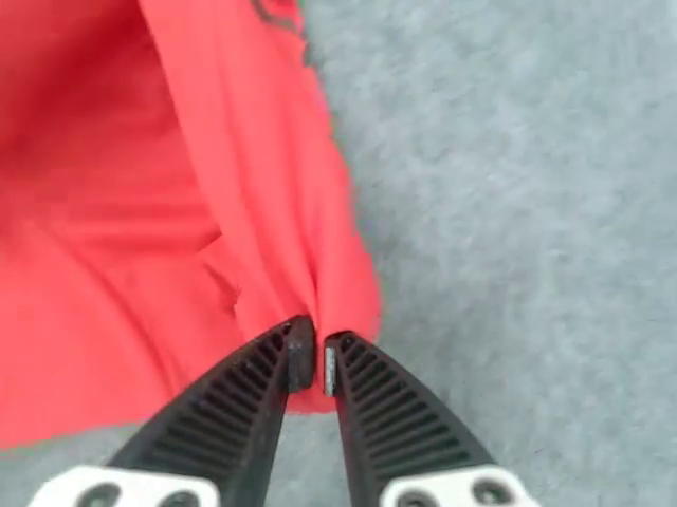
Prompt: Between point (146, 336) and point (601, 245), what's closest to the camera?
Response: Point (146, 336)

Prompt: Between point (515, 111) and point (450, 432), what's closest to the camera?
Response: Point (450, 432)

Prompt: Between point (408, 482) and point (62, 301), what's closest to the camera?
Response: Point (408, 482)

